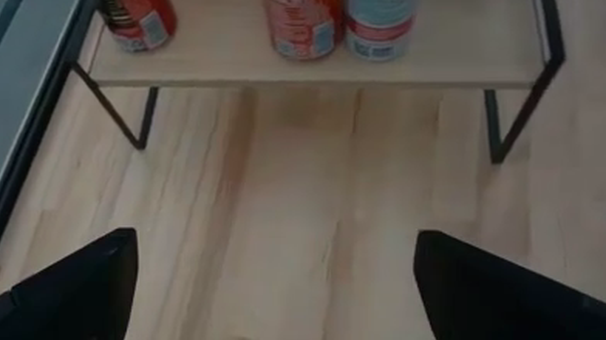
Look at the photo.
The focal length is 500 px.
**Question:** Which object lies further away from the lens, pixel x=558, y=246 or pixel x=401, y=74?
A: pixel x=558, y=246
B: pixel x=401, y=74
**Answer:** A

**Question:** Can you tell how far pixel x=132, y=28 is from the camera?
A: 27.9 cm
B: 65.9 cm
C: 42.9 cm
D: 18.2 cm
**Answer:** C

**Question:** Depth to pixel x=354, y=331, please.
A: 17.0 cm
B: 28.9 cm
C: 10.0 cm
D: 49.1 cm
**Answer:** D

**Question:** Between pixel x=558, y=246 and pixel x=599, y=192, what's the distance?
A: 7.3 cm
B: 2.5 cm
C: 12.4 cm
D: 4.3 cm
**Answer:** A

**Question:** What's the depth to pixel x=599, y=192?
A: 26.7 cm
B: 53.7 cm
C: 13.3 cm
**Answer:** B

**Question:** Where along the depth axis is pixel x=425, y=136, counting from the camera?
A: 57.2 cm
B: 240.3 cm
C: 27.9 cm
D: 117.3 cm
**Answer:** A

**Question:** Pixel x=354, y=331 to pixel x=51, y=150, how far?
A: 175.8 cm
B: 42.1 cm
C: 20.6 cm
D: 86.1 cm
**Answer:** B

